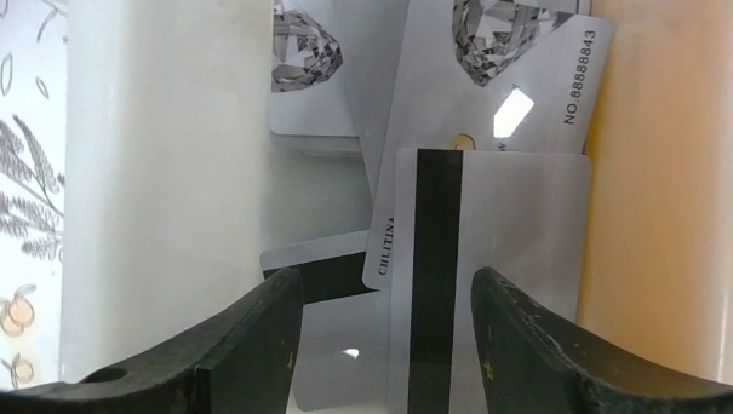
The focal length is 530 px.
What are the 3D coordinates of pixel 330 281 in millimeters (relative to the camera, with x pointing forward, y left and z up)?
(157, 11, -22)

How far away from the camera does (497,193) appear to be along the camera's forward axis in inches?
5.76

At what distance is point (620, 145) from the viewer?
0.13 metres

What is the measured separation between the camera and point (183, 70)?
17.2 centimetres

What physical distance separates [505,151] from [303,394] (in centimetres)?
9.4

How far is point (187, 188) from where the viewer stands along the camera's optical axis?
172mm

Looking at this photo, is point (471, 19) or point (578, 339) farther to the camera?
point (471, 19)

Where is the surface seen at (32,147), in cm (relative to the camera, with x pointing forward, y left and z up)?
(17.9, 11.2, 2.0)

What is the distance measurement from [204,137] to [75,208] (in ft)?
0.17

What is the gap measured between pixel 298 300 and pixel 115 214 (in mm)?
75

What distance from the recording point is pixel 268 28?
16.8cm

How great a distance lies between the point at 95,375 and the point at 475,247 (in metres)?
0.10

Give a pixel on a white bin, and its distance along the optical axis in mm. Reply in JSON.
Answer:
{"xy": [173, 137], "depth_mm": 173}

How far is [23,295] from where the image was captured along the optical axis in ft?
0.59

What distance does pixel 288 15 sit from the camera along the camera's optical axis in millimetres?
153

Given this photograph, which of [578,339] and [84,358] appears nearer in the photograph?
[578,339]

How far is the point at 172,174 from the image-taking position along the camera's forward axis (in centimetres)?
17.3

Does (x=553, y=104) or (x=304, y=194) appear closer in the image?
(x=553, y=104)
